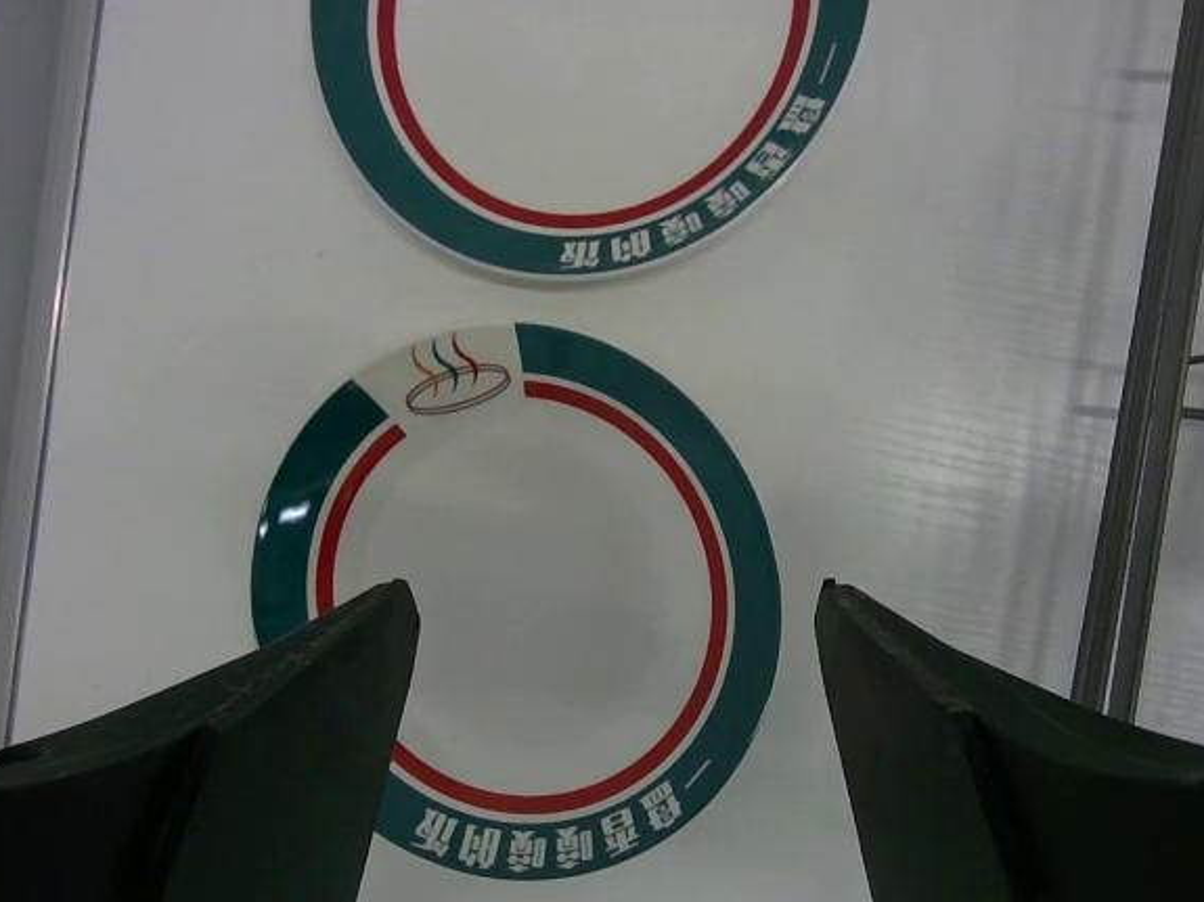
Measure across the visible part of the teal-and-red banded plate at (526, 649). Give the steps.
True size ≈ 20.9 cm
Edges: (380, 363), (676, 830)
Apparent size = √((676 - 380)² + (830 - 363)²) = 553 px
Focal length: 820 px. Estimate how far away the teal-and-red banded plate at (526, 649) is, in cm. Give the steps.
Distance = focal length · true size / apparent size = 820 · 20.9 / 553 = 31.0 cm
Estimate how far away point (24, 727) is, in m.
0.357
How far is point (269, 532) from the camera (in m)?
0.330
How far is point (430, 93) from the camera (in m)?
0.311
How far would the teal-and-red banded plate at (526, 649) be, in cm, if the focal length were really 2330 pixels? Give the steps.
Distance = focal length · true size / apparent size = 2330 · 20.9 / 553 = 88.1 cm
